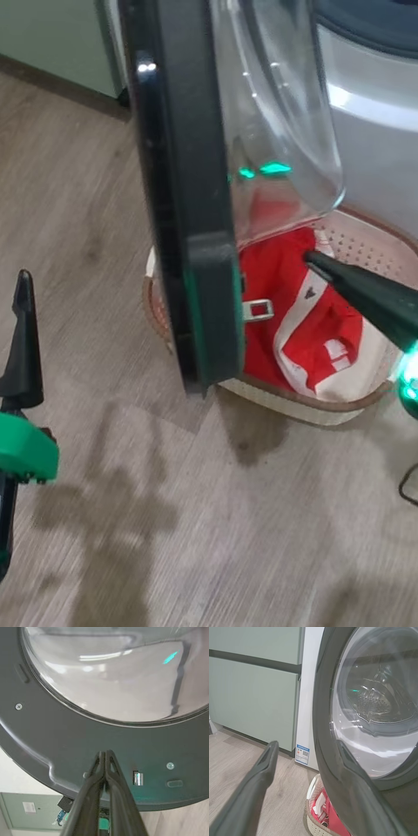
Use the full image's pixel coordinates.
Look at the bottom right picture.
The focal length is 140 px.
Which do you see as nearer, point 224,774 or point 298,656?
point 298,656

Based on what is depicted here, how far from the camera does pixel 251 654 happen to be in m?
0.534

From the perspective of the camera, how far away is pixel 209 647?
589 millimetres

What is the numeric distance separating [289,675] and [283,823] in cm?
55.4

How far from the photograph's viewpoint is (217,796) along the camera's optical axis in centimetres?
60.0

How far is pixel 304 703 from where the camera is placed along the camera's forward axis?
1.845 feet

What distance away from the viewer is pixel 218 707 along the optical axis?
790 mm

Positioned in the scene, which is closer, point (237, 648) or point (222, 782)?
point (237, 648)

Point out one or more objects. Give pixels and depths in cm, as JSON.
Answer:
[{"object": "blue energy sticker", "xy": [302, 754], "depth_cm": 71.9}]

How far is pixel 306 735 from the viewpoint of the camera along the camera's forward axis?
0.643 metres

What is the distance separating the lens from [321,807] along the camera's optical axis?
1.801ft

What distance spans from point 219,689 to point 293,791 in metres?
0.629

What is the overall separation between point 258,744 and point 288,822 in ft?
1.696

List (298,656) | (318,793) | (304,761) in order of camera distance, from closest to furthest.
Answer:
(298,656) < (318,793) < (304,761)

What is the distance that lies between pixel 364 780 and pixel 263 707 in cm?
65.5

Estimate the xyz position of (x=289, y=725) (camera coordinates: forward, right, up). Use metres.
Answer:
(0.652, -0.111, 0.029)

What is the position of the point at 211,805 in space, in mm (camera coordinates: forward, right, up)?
(567, -416, -302)

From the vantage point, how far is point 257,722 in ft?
2.388
